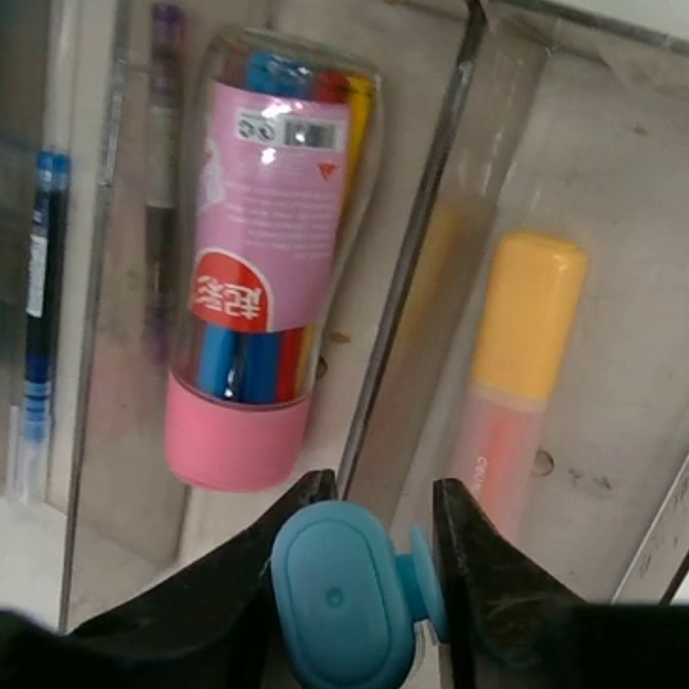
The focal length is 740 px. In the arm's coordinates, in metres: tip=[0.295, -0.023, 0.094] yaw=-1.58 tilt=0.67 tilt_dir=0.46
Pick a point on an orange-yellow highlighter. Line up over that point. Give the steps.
Orange-yellow highlighter: at (518, 384)
Spot straight below the gripper: (473, 404)
Offset right in the image ~ 0.013 m
Offset up in the image ~ 0.007 m
Image right, in the arm's axes = (cos(yaw), sin(yaw)) = (cos(-1.58), sin(-1.58)) = (-0.009, -1.000)
Image up, in the arm's axes = (-sin(yaw), cos(yaw)) = (1.000, -0.009)
Move = offset right * image right + offset up * image up = 0.013 * (-0.009, -1.000) + 0.007 * (1.000, -0.009) = (0.007, -0.013) m
Target = tip + move = (0.295, -0.023) + (0.007, -0.013) = (0.302, -0.036) m
Length of the move = sqrt(0.007**2 + (-0.013)**2) = 0.015 m
Already lined up (within 0.02 m)? 0.015 < 0.02, so yes
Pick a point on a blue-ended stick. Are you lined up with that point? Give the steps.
Blue-ended stick: at (341, 610)
Spot straight below the gripper: (473, 404)
Offset right in the image ~ 0.017 m (measured in the arm's xy plane; from this camera angle, the point appears left of the landing spot)
Offset up in the image ~ 0.009 m (measured in the arm's xy plane; from this camera angle, the point appears below the landing spot)
Image right, in the arm's axes = (cos(yaw), sin(yaw)) = (cos(-1.58), sin(-1.58)) = (-0.009, -1.000)
Image up, in the arm's axes = (-sin(yaw), cos(yaw)) = (1.000, -0.009)
Move = offset right * image right + offset up * image up = 0.017 * (-0.009, -1.000) + 0.009 * (1.000, -0.009) = (0.009, -0.017) m
Target = tip + move = (0.295, -0.023) + (0.009, -0.017) = (0.304, -0.040) m
Length of the move = sqrt(0.009**2 + (-0.017)**2) = 0.019 m
Lined up (within 0.02 m)? 0.019 < 0.02, so yes
